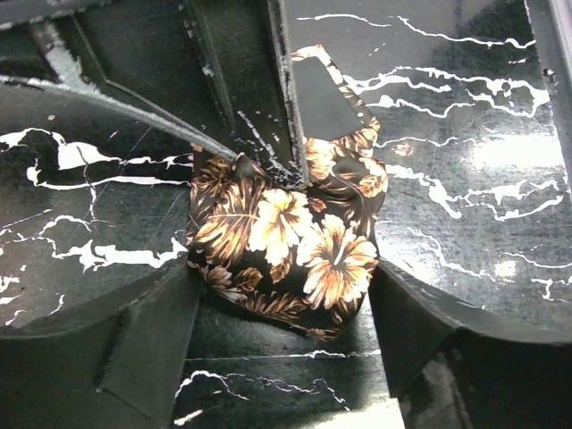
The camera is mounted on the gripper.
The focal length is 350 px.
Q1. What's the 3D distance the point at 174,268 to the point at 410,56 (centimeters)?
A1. 17.3

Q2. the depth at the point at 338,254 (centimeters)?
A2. 11.4

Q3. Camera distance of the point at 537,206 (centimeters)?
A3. 18.4

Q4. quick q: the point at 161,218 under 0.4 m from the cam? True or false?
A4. true

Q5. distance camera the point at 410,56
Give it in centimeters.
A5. 19.8

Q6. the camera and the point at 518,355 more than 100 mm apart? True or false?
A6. false

